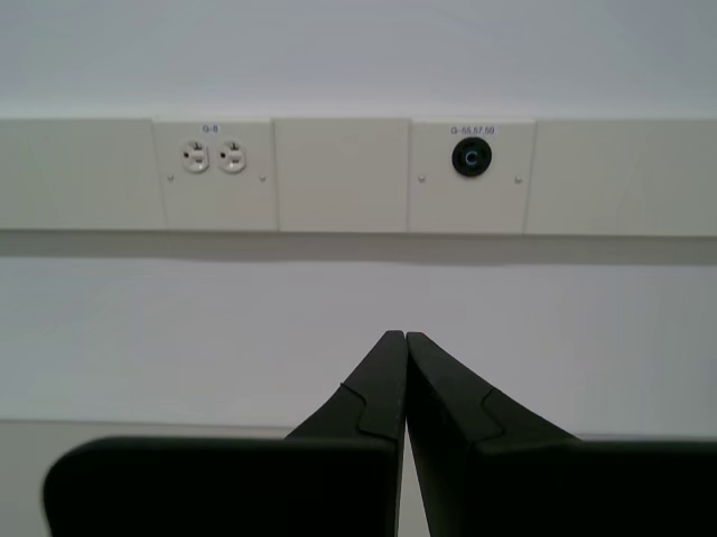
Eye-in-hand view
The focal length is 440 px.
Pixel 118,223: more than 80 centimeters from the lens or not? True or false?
False.

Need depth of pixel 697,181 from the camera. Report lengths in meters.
0.456 meters.

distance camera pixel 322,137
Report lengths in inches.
17.4 inches.

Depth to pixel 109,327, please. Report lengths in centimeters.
56.3 centimeters.

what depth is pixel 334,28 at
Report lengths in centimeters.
44.4 centimeters.

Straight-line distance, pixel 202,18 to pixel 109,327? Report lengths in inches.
15.3 inches.

